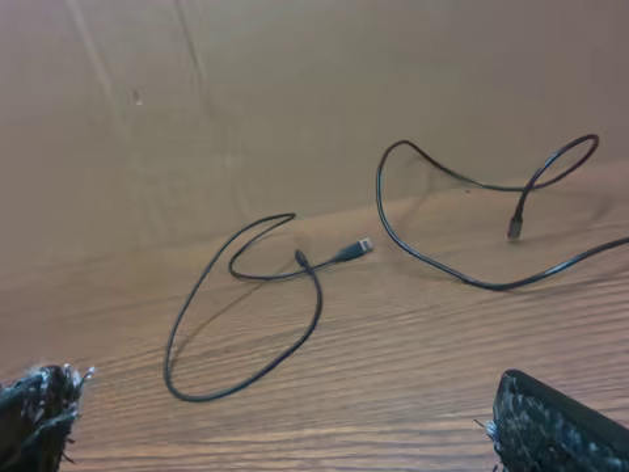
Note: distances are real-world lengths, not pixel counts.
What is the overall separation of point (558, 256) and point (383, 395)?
0.760 feet

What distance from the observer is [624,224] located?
0.441 meters

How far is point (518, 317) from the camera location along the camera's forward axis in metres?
0.359

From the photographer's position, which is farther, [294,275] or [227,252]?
[227,252]

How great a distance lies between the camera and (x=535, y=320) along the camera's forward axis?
0.352m

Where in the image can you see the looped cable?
(311, 328)

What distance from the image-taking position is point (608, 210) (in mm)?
469

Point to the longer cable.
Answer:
[451,268]

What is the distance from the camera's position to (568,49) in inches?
20.98

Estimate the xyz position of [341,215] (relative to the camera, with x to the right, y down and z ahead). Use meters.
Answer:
(0.037, -0.029, 0.616)

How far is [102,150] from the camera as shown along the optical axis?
2.008ft

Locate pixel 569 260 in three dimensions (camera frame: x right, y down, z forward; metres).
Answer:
(0.237, 0.023, 0.409)

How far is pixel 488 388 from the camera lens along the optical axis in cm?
30.4

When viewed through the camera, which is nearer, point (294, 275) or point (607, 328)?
point (607, 328)

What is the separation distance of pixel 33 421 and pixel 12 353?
52.9 centimetres

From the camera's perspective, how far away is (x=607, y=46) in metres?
0.530

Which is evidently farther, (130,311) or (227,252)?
(227,252)

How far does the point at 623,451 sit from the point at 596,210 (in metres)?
0.489

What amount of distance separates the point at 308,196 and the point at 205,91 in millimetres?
206
